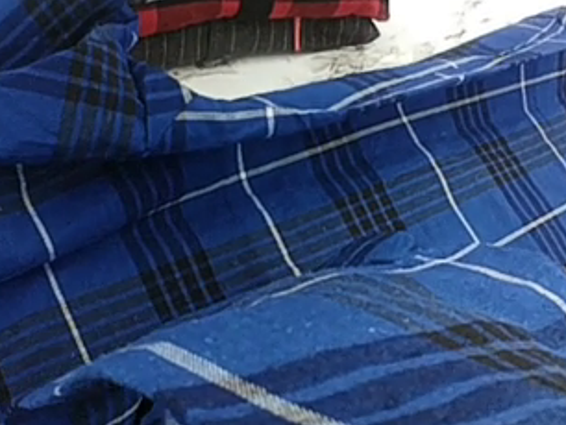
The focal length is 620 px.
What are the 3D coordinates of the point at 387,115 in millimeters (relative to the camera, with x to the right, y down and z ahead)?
(71, -66, 416)

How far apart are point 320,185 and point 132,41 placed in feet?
0.473

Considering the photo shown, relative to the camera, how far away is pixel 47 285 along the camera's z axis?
303 mm

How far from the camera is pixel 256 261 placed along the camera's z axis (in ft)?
1.139

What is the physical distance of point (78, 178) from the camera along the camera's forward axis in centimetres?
30.5

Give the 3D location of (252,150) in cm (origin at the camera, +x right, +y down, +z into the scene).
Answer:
(-1.8, -3.7, 36.7)

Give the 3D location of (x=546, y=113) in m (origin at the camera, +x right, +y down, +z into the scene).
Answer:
(0.218, -0.080, 0.481)

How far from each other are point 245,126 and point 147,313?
4.27 inches

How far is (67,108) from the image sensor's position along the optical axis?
253 mm

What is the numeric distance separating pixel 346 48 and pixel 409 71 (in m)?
0.099

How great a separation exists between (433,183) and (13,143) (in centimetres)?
26.7

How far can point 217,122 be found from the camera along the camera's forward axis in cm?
28.9

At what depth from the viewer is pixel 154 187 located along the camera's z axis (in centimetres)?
32.2

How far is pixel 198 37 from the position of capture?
1.231 feet

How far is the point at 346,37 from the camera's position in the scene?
437 millimetres

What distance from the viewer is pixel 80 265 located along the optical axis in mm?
313
